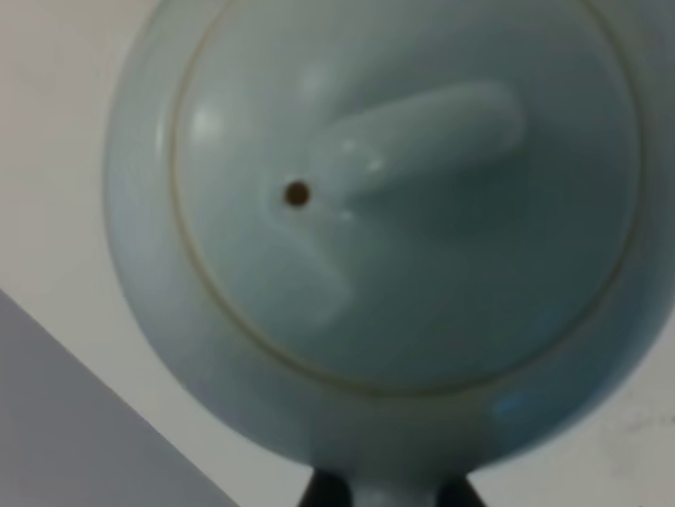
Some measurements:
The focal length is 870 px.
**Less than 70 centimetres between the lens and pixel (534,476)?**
Yes.

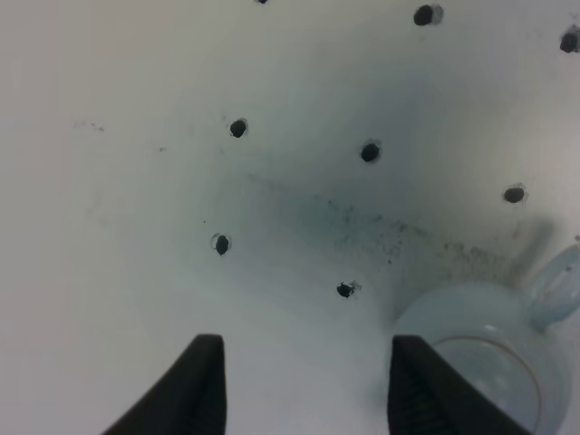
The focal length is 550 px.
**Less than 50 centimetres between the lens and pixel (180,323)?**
Yes.

